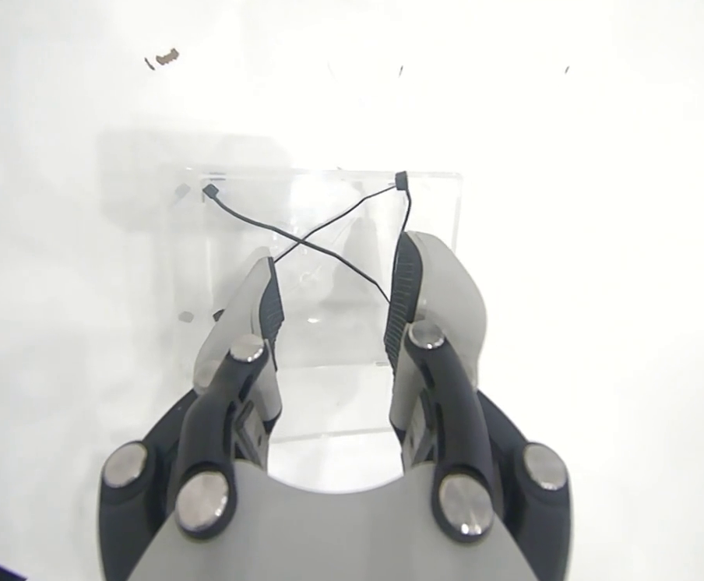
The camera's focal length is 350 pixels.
Camera-to-surface at [681, 424] range? A rough figure will do.
The camera is 23 cm from the surface at [681, 424].
Camera-to-surface at [139, 286] range? A rough figure will do.
The camera is 14 cm from the surface at [139, 286].
Camera-to-surface at [47, 534] range? A rough figure will do.
The camera is 17 cm from the surface at [47, 534].
Camera-to-surface at [290, 434] range? A rough figure will do.
The camera is 18 cm from the surface at [290, 434].
Camera-to-surface at [659, 15] range? A rough figure will do.
The camera is 15 cm from the surface at [659, 15].
Camera-to-surface at [326, 315] range? A rough figure will do.
The camera is 16 cm from the surface at [326, 315].
Where along the depth axis is the surface at [297, 10], counting from the camera? A rough figure will do.
Close to 12 cm.
